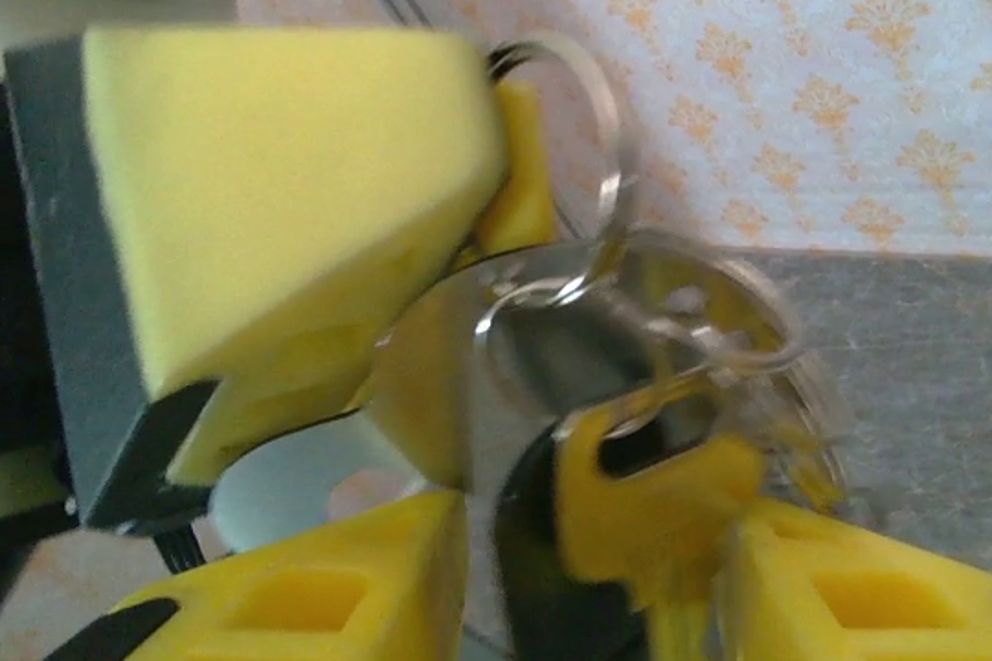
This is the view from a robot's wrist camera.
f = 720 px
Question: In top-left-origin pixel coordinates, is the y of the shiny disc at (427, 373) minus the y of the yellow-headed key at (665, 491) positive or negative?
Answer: negative

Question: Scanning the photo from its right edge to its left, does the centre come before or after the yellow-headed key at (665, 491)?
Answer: after

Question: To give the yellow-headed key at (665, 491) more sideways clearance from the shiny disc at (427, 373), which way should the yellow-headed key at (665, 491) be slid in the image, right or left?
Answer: right

